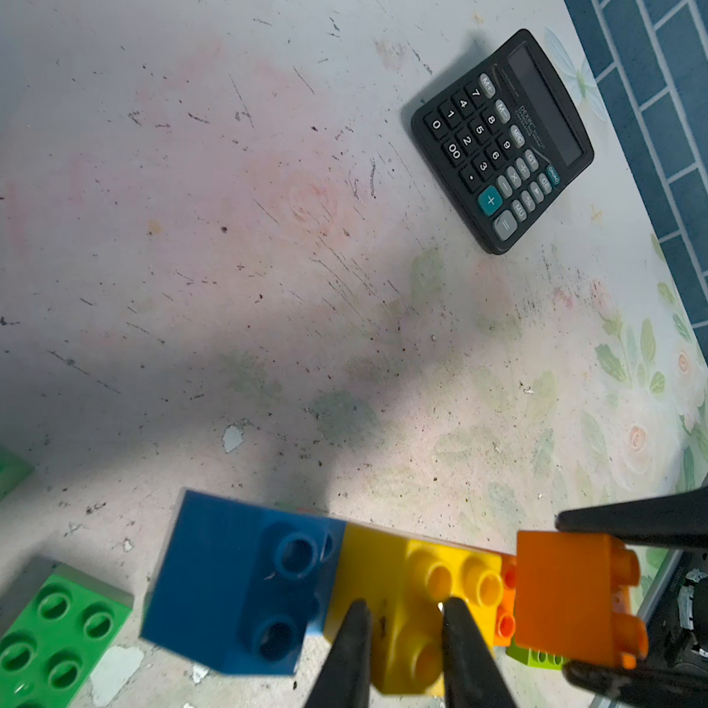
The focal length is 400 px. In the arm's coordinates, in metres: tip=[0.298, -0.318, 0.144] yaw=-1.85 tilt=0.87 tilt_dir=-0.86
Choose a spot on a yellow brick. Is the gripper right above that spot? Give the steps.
Yellow brick: at (406, 570)
Where the gripper would land: (407, 604)
Error right in the picture: about -0.005 m
Error up in the picture: about 0.009 m
Picture right, in the arm's axes = (cos(yaw), sin(yaw)) = (cos(-1.85), sin(-1.85)) = (-0.276, -0.961)
Picture up, in the arm's axes = (-sin(yaw), cos(yaw)) = (0.961, -0.276)
Move = error right * picture right + error up * picture up = -0.005 * (-0.276, -0.961) + 0.009 * (0.961, -0.276) = (0.010, 0.002) m
Target = tip + move = (0.298, -0.318) + (0.010, 0.002) = (0.308, -0.316) m
Distance to move = sqrt(0.010^2 + 0.002^2) = 0.010 m
Lined up (within 0.02 m)? 0.010 < 0.02, so yes
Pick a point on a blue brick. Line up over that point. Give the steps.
Blue brick: at (221, 583)
Where the gripper would land: (407, 604)
Error right in the picture: about -0.039 m
Error up in the picture: about 0.006 m
Picture right, in the arm's axes = (cos(yaw), sin(yaw)) = (cos(-1.85), sin(-1.85)) = (-0.276, -0.961)
Picture up, in the arm's axes = (-sin(yaw), cos(yaw)) = (0.961, -0.276)
Move = error right * picture right + error up * picture up = -0.039 * (-0.276, -0.961) + 0.006 * (0.961, -0.276) = (0.017, 0.036) m
Target = tip + move = (0.298, -0.318) + (0.017, 0.036) = (0.315, -0.282) m
Distance to move = sqrt(0.017^2 + 0.036^2) = 0.040 m
Lined up before the move (within 0.02 m)? 0.040 >= 0.02, so no
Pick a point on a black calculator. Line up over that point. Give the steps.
Black calculator: at (503, 140)
Where the gripper would land: (407, 604)
Error right in the picture: about 0.157 m
Error up in the picture: about 0.276 m
Picture right, in the arm's axes = (cos(yaw), sin(yaw)) = (cos(-1.85), sin(-1.85)) = (-0.276, -0.961)
Picture up, in the arm's axes = (-sin(yaw), cos(yaw)) = (0.961, -0.276)
Move = error right * picture right + error up * picture up = 0.157 * (-0.276, -0.961) + 0.276 * (0.961, -0.276) = (0.222, -0.227) m
Target = tip + move = (0.298, -0.318) + (0.222, -0.227) = (0.520, -0.545) m
Distance to move = sqrt(0.222^2 + (-0.227)^2) = 0.318 m
Lined up before the move (within 0.02 m)? 0.318 >= 0.02, so no
